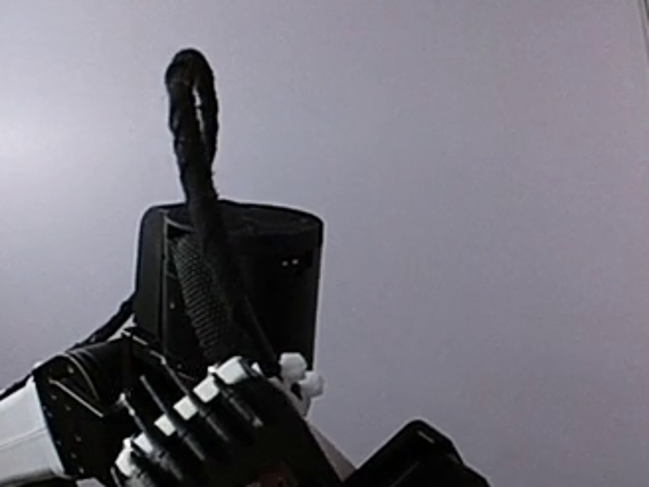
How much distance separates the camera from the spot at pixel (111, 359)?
~27.5 cm

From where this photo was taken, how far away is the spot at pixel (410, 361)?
~73.7 cm

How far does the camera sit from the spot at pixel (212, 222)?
~21.4 cm

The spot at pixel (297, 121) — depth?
~72.7 cm

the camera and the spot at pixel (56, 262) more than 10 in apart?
Yes

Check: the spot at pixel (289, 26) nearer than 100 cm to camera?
Yes

